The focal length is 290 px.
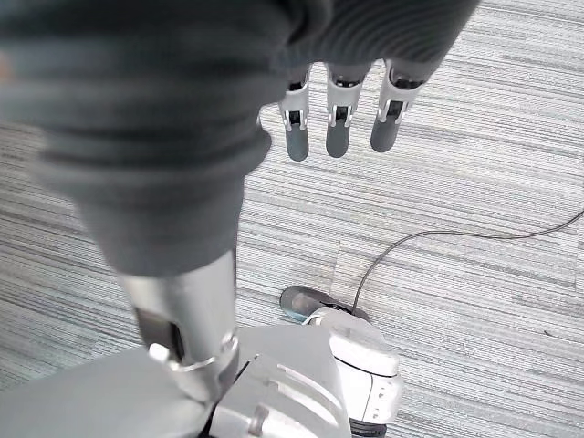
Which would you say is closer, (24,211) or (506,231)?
(506,231)

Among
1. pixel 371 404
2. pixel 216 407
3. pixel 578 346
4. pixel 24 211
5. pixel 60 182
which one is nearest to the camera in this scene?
pixel 60 182

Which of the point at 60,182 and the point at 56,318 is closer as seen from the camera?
the point at 60,182

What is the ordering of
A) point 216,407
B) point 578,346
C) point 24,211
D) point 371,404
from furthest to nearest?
1. point 24,211
2. point 578,346
3. point 371,404
4. point 216,407

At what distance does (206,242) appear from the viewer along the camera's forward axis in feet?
0.219

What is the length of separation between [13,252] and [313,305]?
2.570 ft

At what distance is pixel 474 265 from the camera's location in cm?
59.9

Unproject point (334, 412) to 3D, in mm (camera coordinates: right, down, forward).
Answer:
(25, 80, 128)

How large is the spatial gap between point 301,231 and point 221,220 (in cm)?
58.4

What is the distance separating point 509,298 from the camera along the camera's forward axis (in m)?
0.582

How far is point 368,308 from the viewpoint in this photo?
610 mm

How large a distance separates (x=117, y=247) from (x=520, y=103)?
0.875m

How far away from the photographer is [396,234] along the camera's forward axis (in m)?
0.623

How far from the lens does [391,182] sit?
64.2 cm

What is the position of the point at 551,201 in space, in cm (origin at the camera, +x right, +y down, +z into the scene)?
(57.4, -6.7, 60.3)

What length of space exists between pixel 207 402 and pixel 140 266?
66 mm

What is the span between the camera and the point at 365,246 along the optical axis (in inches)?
24.64

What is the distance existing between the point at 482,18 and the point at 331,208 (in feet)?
1.957

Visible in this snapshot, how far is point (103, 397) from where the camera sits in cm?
10.2

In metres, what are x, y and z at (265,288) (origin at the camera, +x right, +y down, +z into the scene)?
(-0.027, 0.124, 0.638)

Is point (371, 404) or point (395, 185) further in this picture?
point (395, 185)

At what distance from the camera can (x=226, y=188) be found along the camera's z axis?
0.206 ft

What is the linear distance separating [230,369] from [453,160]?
70.6cm
